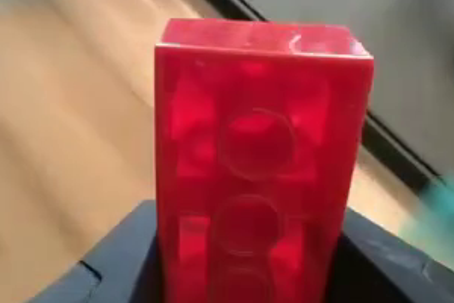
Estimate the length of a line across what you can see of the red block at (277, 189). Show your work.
Physical size ≈ 3.2 cm
Edges: (156, 189), (348, 189)
Apparent size = 348 - 156 = 192 px
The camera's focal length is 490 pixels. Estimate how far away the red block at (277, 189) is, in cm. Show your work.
Distance = focal length × physical size / apparent size = 490 × 3.2 / 192 = 8.2 cm
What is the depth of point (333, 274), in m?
0.090
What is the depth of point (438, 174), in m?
0.379
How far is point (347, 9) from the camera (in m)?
2.271
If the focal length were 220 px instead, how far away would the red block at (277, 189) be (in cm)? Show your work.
Distance = focal length × physical size / apparent size = 220 × 3.2 / 192 = 3.7 cm
